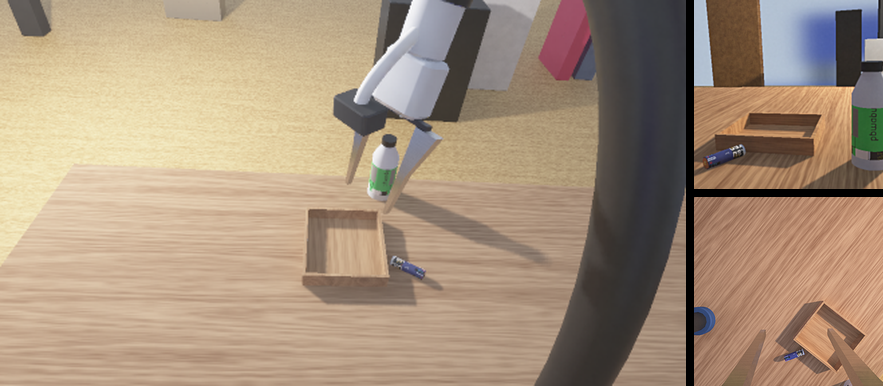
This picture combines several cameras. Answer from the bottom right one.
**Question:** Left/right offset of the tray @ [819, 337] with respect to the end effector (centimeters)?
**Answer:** 9.0 centimeters to the right, roughly.

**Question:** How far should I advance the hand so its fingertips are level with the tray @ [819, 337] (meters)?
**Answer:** Looks like 0.224 meters.

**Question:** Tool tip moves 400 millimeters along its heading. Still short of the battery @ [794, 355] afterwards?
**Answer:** nope

